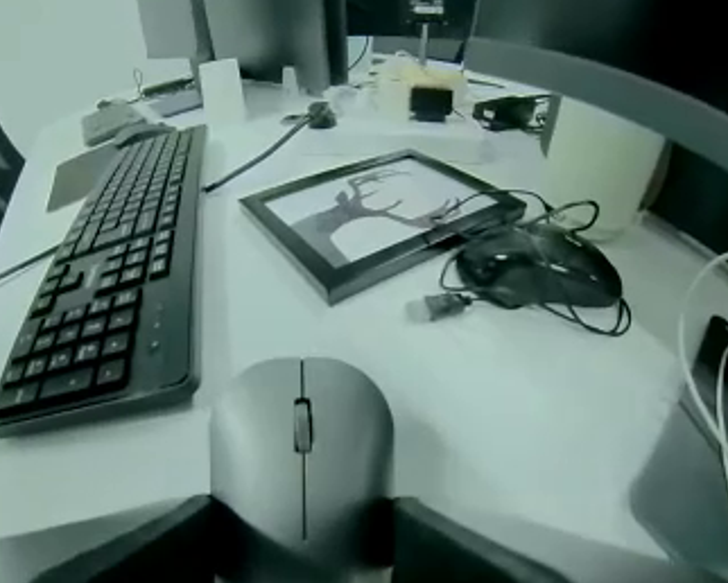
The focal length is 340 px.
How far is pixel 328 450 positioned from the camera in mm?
85

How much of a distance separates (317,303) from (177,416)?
0.105 m

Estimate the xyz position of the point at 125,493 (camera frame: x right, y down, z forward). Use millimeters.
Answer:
(-105, 91, 115)

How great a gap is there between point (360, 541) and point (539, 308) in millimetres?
183

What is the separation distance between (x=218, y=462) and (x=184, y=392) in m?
0.075

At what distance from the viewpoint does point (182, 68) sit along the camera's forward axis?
1265mm

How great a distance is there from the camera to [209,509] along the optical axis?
76mm

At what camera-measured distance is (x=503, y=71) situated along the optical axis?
0.448ft

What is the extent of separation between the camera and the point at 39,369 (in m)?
0.136

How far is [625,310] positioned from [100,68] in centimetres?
204.7

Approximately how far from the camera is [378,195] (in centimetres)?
30.0

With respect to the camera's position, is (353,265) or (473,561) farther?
(353,265)

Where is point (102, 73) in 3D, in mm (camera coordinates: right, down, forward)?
(-1209, -1102, 1223)

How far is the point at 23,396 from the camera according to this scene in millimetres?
123

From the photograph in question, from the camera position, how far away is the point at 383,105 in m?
0.401

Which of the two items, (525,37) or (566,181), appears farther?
(566,181)

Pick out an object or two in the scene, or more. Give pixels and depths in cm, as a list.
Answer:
- grey mouse (301,480): 8.0 cm
- wired black mouse (548,267): 20.6 cm

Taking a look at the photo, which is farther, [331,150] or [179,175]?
[331,150]
